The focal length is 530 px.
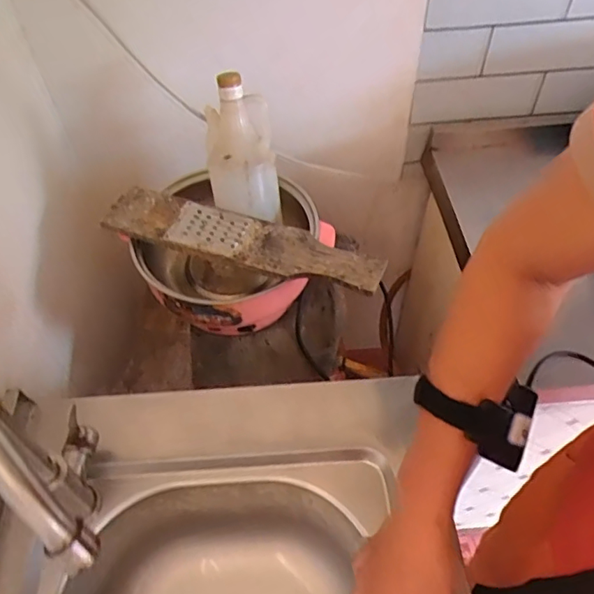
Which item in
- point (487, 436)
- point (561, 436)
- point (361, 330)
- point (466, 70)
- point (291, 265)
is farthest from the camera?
point (361, 330)

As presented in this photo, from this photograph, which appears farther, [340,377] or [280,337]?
[340,377]

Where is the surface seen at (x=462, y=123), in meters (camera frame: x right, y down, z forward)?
(0.268, -0.282, 0.866)

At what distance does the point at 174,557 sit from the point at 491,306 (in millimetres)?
472

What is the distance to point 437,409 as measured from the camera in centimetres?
45.0

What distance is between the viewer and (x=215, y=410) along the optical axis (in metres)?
0.584

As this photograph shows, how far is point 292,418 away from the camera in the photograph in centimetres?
58.2

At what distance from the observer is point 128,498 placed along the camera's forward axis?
555 mm

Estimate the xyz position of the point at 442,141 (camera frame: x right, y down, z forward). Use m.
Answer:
(0.235, -0.251, 0.862)

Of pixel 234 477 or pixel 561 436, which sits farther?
pixel 561 436

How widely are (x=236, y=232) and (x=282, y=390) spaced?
203 mm

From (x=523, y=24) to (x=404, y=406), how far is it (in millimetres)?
571

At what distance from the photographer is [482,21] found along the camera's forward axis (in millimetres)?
744

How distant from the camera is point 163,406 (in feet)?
1.915

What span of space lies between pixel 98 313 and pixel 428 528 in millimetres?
1023

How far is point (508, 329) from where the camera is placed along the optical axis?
402mm

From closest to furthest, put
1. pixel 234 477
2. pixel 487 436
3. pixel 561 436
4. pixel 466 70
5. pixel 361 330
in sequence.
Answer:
pixel 487 436, pixel 234 477, pixel 561 436, pixel 466 70, pixel 361 330

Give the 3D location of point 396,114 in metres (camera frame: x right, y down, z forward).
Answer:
(0.155, -0.286, 0.838)

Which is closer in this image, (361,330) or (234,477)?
(234,477)

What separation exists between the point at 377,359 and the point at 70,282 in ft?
2.461

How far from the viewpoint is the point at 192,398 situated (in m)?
0.593

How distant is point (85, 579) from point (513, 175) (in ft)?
2.707

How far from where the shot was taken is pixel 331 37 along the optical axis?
0.776 metres
